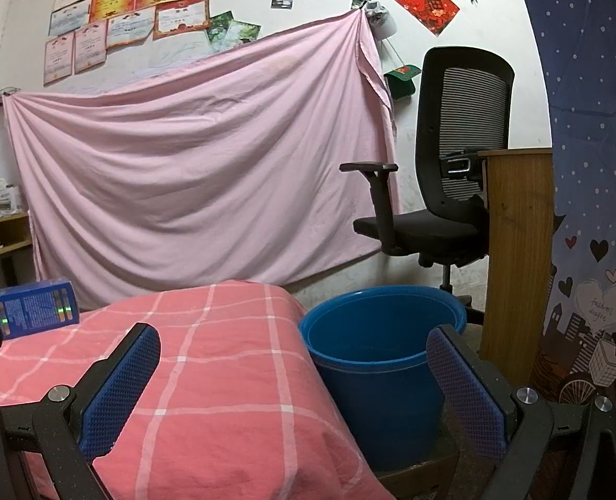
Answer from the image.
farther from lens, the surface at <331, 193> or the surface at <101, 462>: surface at <331, 193>
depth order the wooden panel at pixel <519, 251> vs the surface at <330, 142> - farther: surface at <330, 142>
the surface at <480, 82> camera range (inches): 27.4
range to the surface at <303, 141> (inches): 50.1
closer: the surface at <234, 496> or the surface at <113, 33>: surface at <234, 496>
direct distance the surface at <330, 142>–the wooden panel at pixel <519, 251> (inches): 35.5
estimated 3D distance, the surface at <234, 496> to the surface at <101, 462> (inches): 4.0
